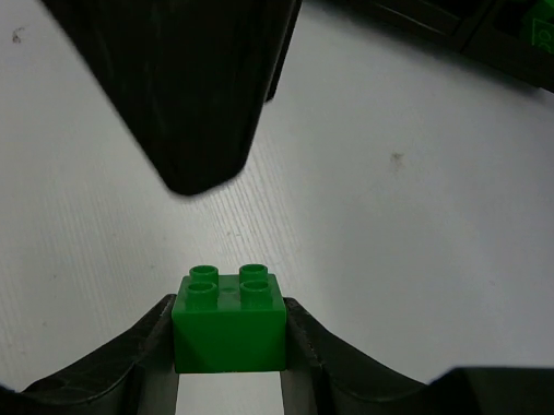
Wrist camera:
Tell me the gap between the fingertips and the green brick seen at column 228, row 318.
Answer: 32 mm
